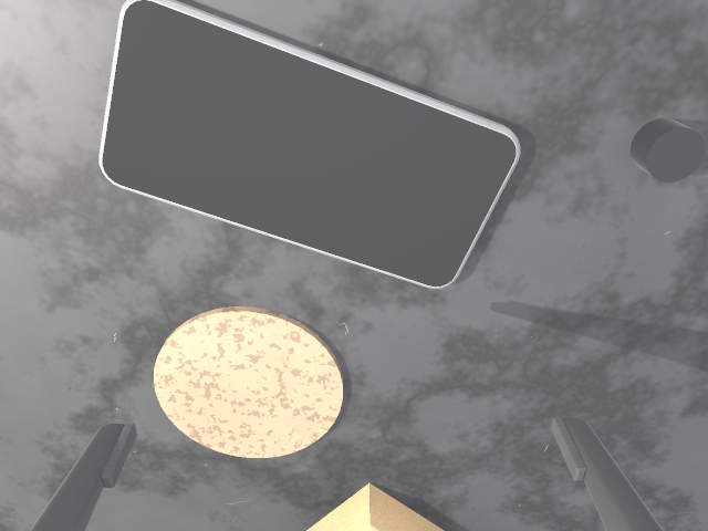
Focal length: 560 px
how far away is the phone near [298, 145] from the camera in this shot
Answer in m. about 0.211 m
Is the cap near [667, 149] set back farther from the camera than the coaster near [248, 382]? no
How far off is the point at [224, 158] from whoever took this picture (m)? about 0.213 m
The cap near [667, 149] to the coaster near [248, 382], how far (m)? about 0.203 m
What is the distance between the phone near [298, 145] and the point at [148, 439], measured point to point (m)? about 0.183 m
